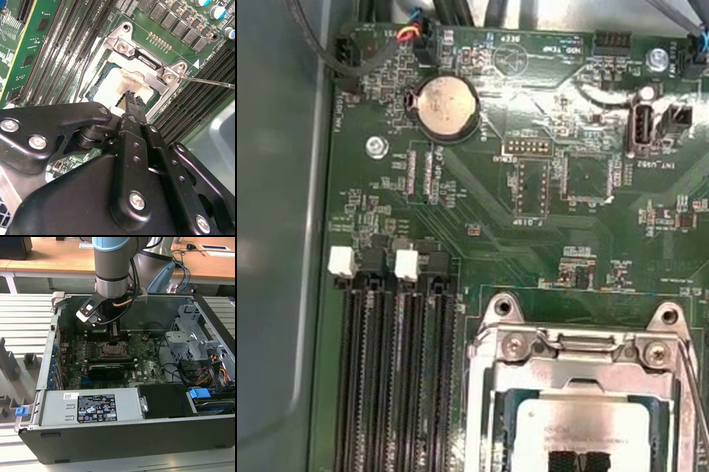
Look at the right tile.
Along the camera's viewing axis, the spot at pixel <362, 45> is 20.1 cm out.
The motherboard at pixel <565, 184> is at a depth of 18.8 cm.
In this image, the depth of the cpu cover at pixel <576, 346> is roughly 17.7 cm.
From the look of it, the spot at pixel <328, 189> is 19.9 cm from the camera.
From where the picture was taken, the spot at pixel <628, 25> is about 20.3 cm away.
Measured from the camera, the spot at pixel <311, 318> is 19.3 cm away.
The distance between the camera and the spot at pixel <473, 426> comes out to 18.2 cm.
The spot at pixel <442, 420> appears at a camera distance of 18.4 cm.
